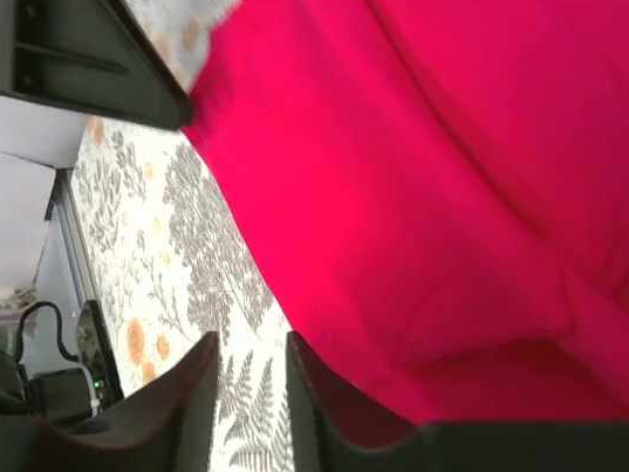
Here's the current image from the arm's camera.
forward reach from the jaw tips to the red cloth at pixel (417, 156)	46 millimetres
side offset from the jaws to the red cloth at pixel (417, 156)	Right by 54 millimetres
